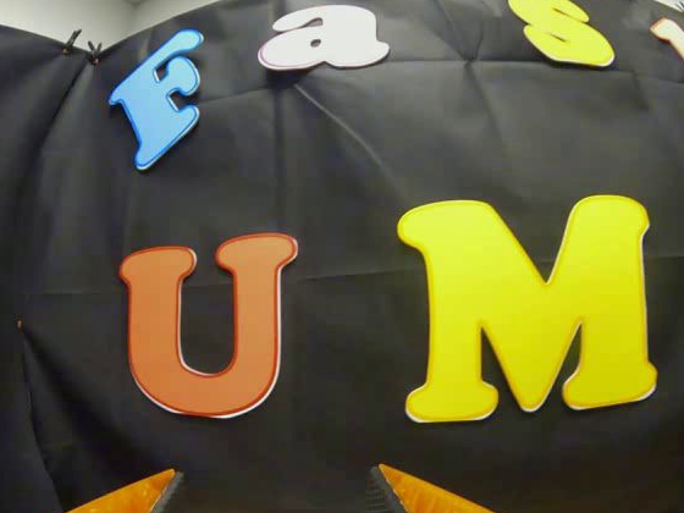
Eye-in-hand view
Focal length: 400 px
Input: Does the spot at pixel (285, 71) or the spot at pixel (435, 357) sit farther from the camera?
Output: the spot at pixel (285, 71)
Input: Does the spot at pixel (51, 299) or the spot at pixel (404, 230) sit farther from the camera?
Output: the spot at pixel (51, 299)
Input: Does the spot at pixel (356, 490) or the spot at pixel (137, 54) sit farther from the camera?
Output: the spot at pixel (137, 54)
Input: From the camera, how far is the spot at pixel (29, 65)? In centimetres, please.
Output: 60.6 cm
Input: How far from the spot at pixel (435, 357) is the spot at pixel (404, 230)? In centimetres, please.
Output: 17.1 cm
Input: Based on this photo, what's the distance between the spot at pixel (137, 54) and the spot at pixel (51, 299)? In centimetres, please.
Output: 65.3 cm
